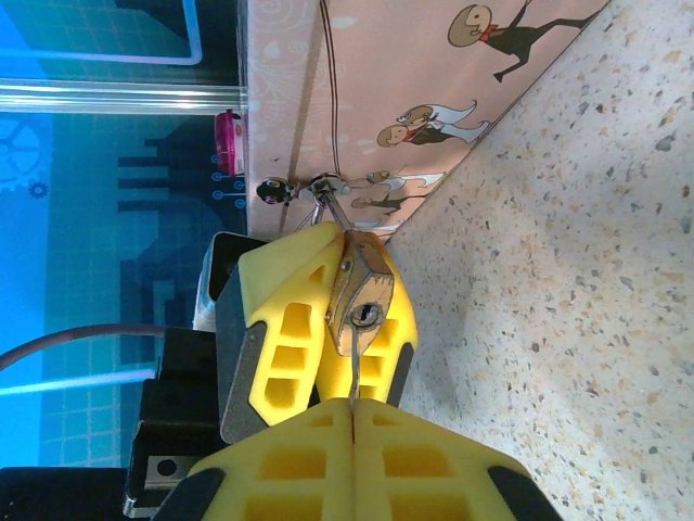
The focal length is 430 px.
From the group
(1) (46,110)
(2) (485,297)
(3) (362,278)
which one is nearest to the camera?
(3) (362,278)

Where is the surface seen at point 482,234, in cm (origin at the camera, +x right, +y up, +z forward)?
(5.2, 1.2, 16.4)

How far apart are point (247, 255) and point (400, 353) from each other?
6.2 centimetres

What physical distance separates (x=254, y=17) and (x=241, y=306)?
79mm

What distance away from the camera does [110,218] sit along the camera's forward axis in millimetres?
729

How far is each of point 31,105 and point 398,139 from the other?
859 mm

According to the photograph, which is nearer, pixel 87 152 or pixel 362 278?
pixel 362 278

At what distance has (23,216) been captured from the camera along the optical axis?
0.701 meters

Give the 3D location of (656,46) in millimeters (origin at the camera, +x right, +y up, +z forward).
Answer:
(67, 48, 92)

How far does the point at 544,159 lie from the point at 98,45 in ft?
2.598

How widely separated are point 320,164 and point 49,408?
705 mm

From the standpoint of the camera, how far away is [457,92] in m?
0.125

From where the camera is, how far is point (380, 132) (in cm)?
14.0

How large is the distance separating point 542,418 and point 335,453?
9.5 cm

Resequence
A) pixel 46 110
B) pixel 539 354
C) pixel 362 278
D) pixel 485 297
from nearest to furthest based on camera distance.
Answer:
pixel 362 278
pixel 539 354
pixel 485 297
pixel 46 110

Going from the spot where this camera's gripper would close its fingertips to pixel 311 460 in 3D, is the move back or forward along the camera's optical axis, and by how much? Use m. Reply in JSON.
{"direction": "back", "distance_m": 0.021}

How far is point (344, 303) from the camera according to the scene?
0.121m

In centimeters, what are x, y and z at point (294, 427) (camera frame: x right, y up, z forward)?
(-1.0, -3.0, 7.7)

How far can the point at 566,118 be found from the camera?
118 millimetres

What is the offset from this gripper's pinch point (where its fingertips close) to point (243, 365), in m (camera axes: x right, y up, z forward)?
(-0.032, 0.006, 0.030)

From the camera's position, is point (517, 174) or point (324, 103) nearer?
point (324, 103)

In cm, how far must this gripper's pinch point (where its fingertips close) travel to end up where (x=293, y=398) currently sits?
4.3

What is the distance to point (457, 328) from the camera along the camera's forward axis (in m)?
0.188

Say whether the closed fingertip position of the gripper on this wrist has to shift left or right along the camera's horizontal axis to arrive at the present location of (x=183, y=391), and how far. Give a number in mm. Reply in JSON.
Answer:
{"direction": "left", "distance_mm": 63}

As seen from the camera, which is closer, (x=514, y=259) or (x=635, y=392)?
(x=635, y=392)

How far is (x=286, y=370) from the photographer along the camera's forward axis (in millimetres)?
128

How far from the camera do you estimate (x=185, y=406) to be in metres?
0.152
